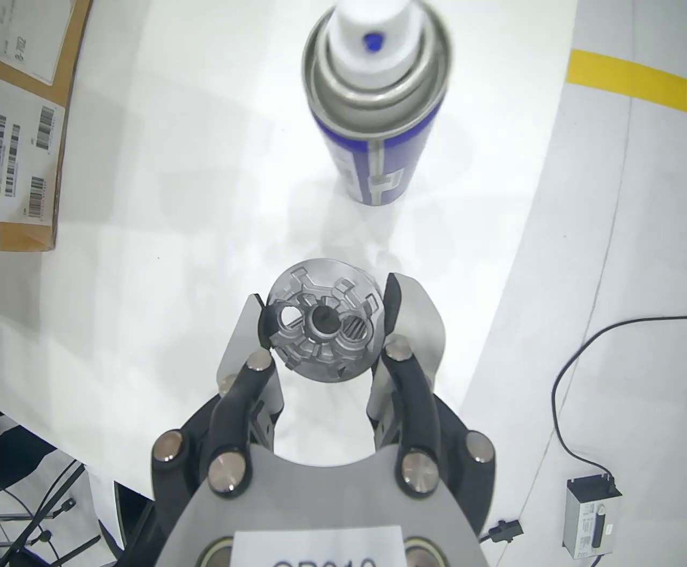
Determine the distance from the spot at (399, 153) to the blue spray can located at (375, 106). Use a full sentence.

The blue spray can located at (375, 106) lies at a distance from the spot at (399, 153) of about 2.2 centimetres.

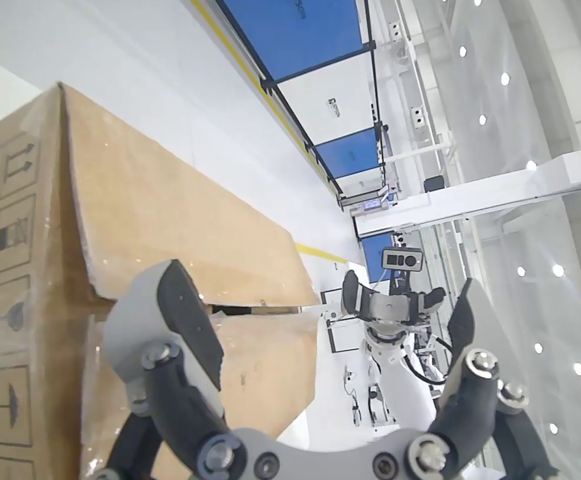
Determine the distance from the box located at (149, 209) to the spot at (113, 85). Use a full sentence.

The spot at (113, 85) lies at a distance from the box located at (149, 209) of about 132.7 centimetres.

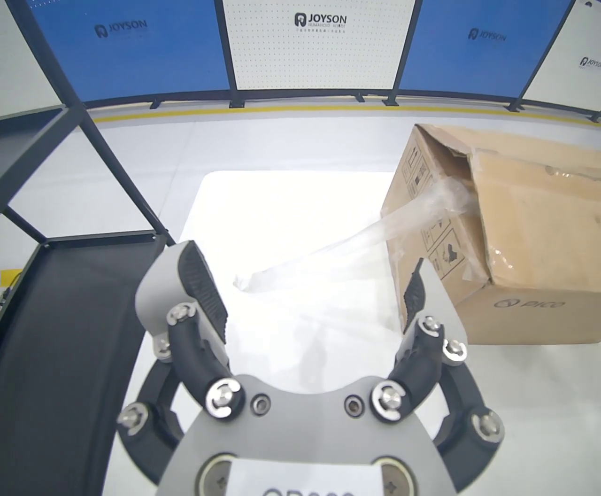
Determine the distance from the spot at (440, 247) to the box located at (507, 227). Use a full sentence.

The box located at (507, 227) lies at a distance from the spot at (440, 247) of about 6.1 centimetres.

